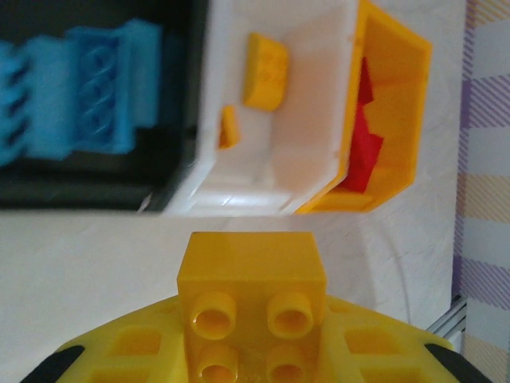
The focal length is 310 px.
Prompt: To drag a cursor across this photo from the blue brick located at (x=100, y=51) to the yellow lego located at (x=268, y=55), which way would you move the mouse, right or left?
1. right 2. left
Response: 1

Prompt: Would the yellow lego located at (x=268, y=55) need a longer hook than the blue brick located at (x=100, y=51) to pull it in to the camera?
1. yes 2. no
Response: 1

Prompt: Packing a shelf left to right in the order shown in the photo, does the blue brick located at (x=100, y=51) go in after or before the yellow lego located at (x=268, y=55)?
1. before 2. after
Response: 1

